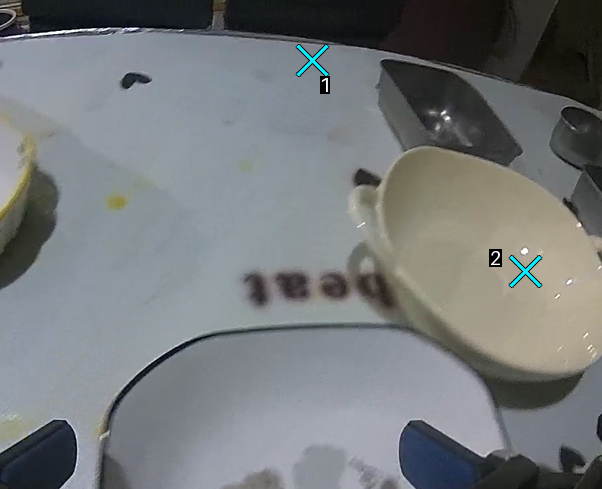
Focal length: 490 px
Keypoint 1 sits 51 cm from the camera.
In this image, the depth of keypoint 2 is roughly 34 cm.
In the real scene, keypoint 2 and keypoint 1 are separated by 31 cm, point to point.
